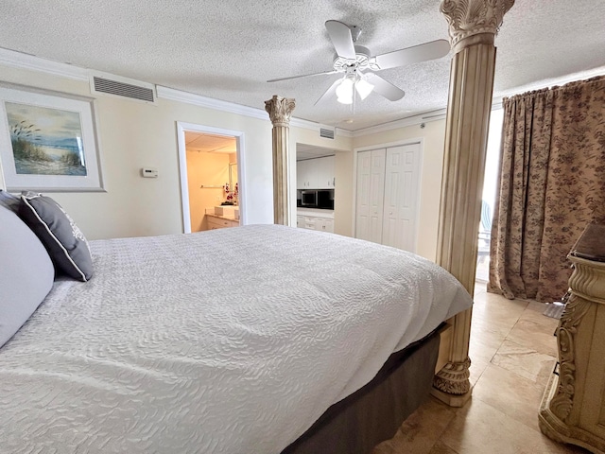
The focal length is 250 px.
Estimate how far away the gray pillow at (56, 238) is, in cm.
97.9
